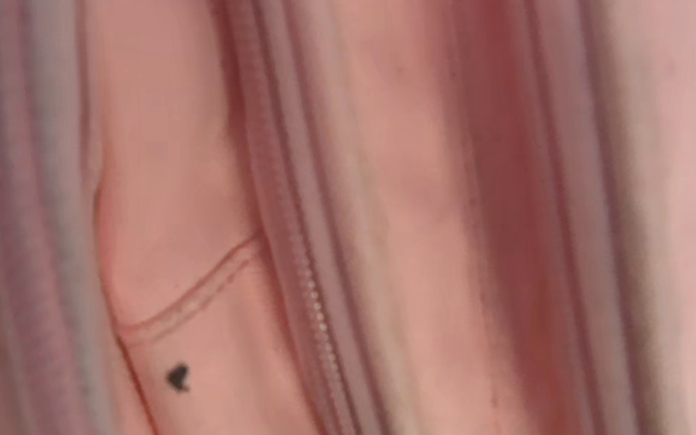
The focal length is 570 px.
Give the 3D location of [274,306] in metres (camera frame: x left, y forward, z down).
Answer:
(0.012, 0.091, 0.013)

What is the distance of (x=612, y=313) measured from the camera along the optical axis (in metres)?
0.104

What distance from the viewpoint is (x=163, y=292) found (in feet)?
0.263

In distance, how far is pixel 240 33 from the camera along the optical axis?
0.256ft

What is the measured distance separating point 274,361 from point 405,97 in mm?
42

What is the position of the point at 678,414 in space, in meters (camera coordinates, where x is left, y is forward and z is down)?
(-0.048, 0.109, 0.029)

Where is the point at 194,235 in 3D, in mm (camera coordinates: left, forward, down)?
(23, 83, 3)

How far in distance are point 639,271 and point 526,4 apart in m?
0.041

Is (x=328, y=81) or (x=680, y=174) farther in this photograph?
(x=680, y=174)

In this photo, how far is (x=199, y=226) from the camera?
0.083 m

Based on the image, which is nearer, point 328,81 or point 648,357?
point 328,81

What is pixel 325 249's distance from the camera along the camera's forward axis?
88mm

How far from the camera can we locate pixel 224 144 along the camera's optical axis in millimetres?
83

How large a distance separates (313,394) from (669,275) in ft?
0.181

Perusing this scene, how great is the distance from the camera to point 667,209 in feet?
0.341

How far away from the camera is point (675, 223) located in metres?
0.105

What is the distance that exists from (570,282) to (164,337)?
0.205 ft

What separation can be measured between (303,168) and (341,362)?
0.094 ft

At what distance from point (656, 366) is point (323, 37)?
0.070 m

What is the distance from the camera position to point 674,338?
0.106 meters
